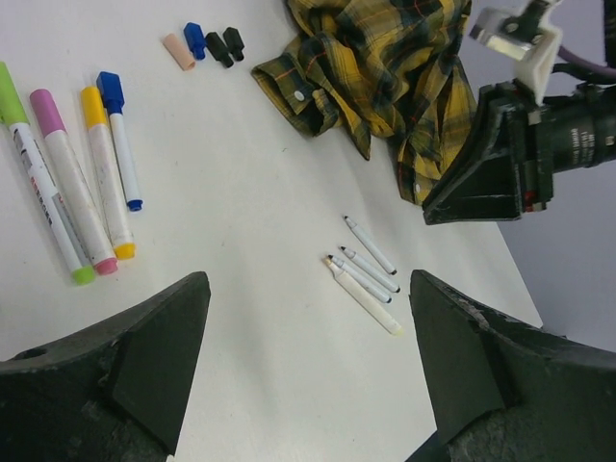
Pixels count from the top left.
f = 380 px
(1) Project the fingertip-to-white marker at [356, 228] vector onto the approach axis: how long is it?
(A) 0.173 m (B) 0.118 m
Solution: A
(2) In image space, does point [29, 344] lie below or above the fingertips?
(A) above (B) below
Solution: B
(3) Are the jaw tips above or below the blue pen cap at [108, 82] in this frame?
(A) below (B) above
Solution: A
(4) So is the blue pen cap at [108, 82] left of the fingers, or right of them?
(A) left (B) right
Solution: A
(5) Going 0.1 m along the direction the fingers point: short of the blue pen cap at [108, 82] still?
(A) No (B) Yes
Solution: B
